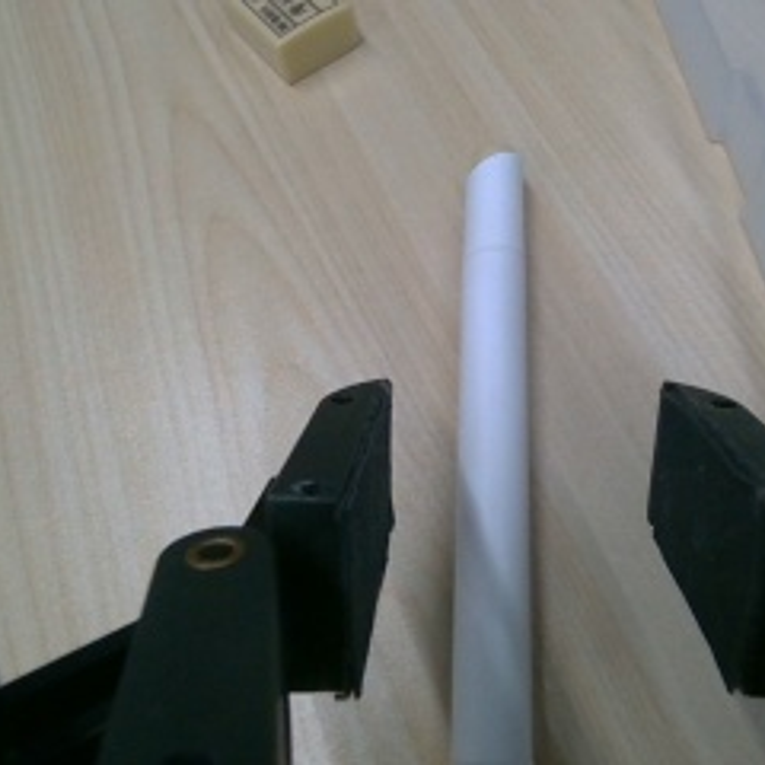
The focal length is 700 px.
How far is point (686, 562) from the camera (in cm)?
8.7
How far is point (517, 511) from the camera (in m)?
0.120
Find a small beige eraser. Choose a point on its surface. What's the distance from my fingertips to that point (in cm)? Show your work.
Where the fingertips would meet: at (509, 422), depth ≈ 11.2 cm
Small beige eraser: at (298, 33), depth ≈ 17.0 cm
Ahead = object depth - fingertip depth = 17.0 - 11.2 = 5.8 cm
Right of the fingertips ≈ -4.7 cm
Down from the fingertips ≈ -9.2 cm
Distance = sqrt(ahead^2 + right^2 + down^2) = sqrt(5.8^2 + (-4.7)^2 + (-9.2)^2) = 11.8 cm
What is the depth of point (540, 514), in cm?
12.7
